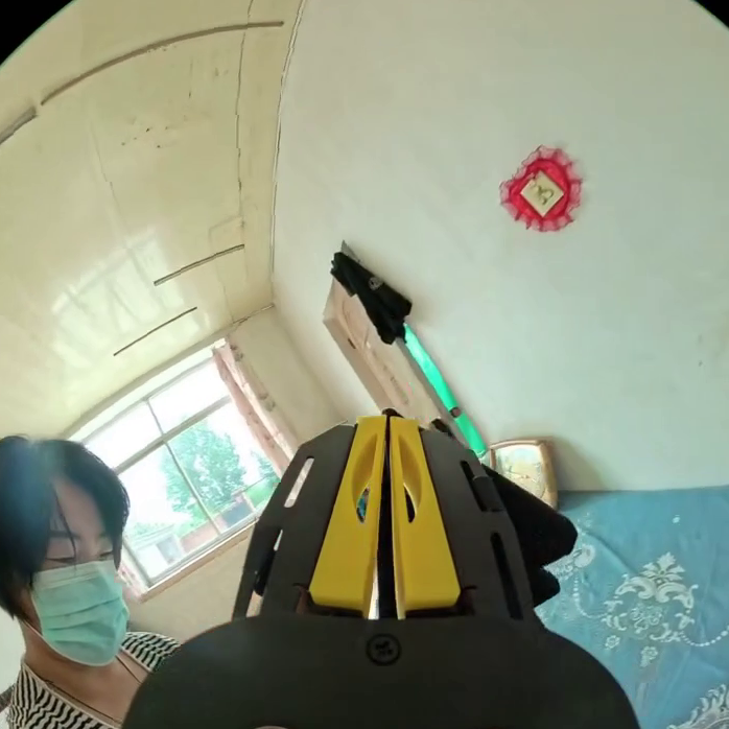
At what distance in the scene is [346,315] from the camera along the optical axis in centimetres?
264.7

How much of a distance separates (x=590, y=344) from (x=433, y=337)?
93.6cm

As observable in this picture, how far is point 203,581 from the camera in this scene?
2.847 meters

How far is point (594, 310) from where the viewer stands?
2.834ft

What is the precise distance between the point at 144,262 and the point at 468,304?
9.170 feet

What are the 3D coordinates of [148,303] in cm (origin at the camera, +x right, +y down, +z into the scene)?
(-233.6, -76.1, 272.6)

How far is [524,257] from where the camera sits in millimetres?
1034

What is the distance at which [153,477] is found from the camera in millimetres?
3294

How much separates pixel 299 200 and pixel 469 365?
1909mm

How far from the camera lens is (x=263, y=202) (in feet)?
8.558

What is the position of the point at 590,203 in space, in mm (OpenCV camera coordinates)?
(711, -572, 716)

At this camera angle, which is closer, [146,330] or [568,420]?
[568,420]

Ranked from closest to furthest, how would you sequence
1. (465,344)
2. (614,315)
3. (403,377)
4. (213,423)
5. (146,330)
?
(614,315)
(465,344)
(403,377)
(146,330)
(213,423)

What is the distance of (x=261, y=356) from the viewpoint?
12.889ft

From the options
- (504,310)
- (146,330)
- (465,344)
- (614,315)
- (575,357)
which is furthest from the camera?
(146,330)

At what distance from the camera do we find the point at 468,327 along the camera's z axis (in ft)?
4.819

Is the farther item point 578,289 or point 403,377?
point 403,377

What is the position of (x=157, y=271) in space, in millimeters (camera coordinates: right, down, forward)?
(-2029, -1001, 2464)

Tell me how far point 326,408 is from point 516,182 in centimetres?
338.6

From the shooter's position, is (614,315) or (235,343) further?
(235,343)

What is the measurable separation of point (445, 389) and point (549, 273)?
1071 mm

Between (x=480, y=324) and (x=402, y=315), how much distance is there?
1.875 feet

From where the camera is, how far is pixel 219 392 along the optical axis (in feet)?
12.697
